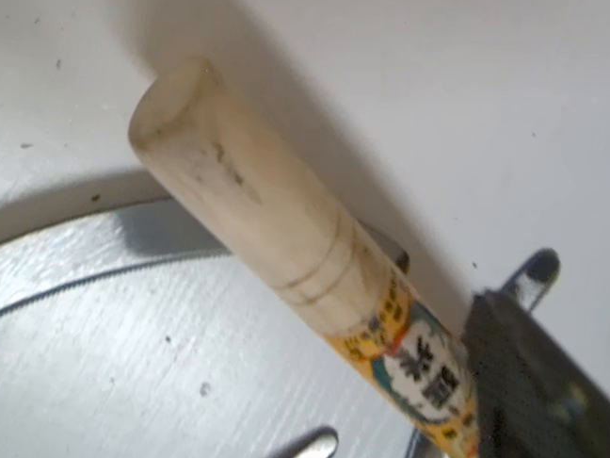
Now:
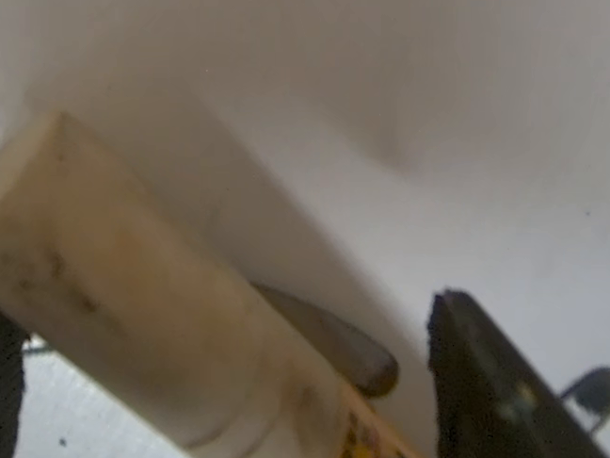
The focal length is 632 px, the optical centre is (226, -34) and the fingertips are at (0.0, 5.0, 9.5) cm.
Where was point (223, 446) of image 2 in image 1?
[315, 282]
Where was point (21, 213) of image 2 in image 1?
[197, 116]
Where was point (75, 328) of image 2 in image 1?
[228, 195]
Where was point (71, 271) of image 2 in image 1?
[228, 156]
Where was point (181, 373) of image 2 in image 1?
[291, 229]
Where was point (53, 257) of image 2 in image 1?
[217, 146]
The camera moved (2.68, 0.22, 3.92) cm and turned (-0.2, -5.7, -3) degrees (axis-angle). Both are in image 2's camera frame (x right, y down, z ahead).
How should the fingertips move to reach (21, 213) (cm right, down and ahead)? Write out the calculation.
Same point in image 1: (197, 116)
Lens distortion: small
Without the rotation = (197, 116) rotated by (0.2, 5.7, 3) degrees = (252, 114)
Disparity in x = 252 - 21 = 231 px
Pixels from centre = 252 - 226 = 26 px
Depth = (focal length * move right - pixels from centre * move ahead) / disparity = (632 * 2.68 - 26 * 3.92) / 231 = (1693.76 - 101.92) / 231 = 1591.84 / 231 = 6.9 cm
Right of the camera ≈ -2.2 cm
Down from the camera ≈ 2.5 cm
Offset = (right, down, depth) - fingertips = (-2.2, 2.5, 6.9) - (0.0, 5.0, 9.5) = (-2.2, -2.5, -2.6) cm
Would the fingertips close on that exact spot? no
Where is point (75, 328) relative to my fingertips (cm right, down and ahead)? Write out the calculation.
Same point in image 1: (228, 195)
Lens distortion: small
Without the rotation = (228, 195) rotated by (0.2, 5.7, 3) degrees = (279, 195)
Disparity in x = 279 - 75 = 204 px
Pixels from centre = 279 - 226 = 53 px
Depth = (focal length * move right - pixels from centre * move ahead) / disparity = (632 * 2.68 - 53 * 3.92) / 204 = (1693.76 - 207.76) / 204 = 1486 / 204 = 7.3 cm
Right of the camera ≈ -1.7 cm
Down from the camera ≈ 3.9 cm
Offset = (right, down, depth) - fingertips = (-1.7, 3.9, 7.3) - (0.0, 5.0, 9.5) = (-1.7, -1.1, -2.2) cm
Would the fingertips close on that exact spot? no
